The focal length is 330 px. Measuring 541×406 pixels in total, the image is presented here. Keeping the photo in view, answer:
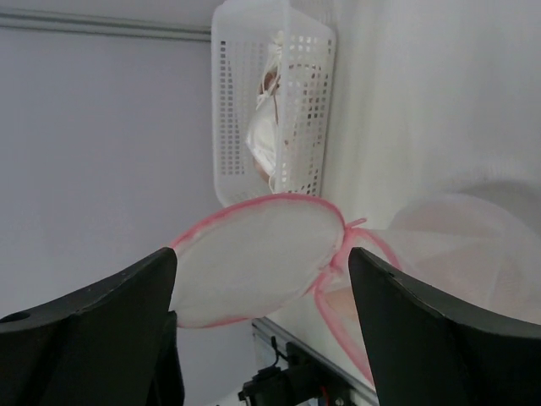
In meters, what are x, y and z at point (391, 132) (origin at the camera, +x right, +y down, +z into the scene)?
(0.144, -0.087, 0.391)

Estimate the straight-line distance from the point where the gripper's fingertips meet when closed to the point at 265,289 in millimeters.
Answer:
116

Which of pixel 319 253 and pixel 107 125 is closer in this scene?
pixel 319 253

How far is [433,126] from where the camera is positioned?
342 millimetres

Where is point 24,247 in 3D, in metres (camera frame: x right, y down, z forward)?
(-0.512, 0.087, 0.682)

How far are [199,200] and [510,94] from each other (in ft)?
2.263

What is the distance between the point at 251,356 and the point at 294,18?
2.710ft

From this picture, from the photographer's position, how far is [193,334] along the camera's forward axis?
2.745 feet

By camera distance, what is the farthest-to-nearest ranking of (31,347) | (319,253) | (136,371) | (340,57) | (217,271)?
(340,57) > (319,253) > (217,271) > (136,371) > (31,347)

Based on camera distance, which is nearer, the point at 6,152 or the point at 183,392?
the point at 183,392

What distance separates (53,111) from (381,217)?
0.701 metres

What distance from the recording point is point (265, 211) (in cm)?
22.9

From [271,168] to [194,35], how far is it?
0.528 metres

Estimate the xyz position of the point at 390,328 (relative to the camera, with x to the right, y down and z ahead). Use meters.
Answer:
(0.036, 0.037, 0.099)

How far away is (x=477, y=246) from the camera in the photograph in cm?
31.3

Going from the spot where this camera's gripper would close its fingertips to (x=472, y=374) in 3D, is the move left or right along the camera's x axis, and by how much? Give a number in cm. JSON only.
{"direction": "right", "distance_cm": 4.1}

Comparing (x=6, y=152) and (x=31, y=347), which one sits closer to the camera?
(x=31, y=347)

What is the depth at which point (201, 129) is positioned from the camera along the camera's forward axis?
0.843 metres

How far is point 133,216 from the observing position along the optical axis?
773 mm

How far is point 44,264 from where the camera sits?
2.286ft

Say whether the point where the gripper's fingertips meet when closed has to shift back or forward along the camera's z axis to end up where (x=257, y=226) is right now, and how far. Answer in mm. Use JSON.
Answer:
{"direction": "forward", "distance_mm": 82}

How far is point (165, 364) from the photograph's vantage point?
26.1cm

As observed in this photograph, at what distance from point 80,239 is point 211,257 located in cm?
62.9

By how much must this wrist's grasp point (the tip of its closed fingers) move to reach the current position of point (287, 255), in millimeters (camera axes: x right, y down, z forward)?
(17, 17, 99)

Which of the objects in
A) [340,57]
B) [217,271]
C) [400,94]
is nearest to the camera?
[217,271]

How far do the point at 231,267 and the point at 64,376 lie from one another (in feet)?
0.562

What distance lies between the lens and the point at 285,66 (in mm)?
386
